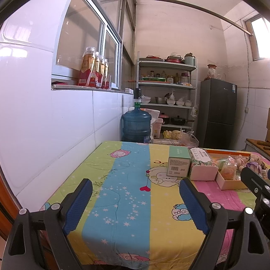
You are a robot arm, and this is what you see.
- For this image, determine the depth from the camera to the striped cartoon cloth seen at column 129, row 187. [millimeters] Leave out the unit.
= 316
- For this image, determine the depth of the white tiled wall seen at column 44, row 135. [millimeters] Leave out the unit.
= 252
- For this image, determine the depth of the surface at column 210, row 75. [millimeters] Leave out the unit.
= 1822
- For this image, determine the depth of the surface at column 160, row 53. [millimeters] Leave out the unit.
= 2064
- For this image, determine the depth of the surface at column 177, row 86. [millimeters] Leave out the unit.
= 1947
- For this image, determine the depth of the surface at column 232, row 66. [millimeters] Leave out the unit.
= 1724
